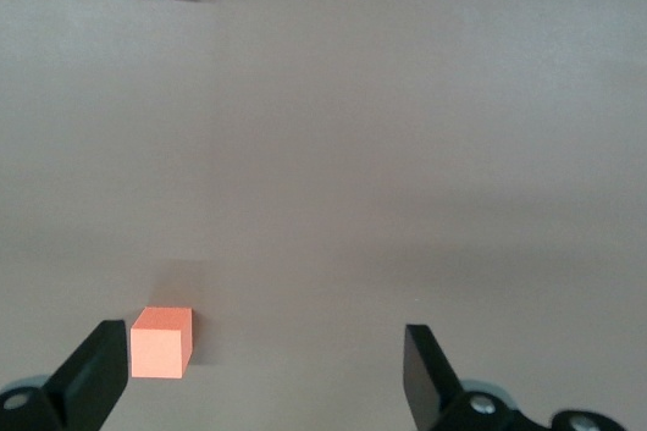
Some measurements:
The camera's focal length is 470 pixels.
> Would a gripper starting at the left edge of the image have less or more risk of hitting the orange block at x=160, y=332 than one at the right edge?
More.
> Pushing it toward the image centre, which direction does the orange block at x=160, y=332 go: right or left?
Right.
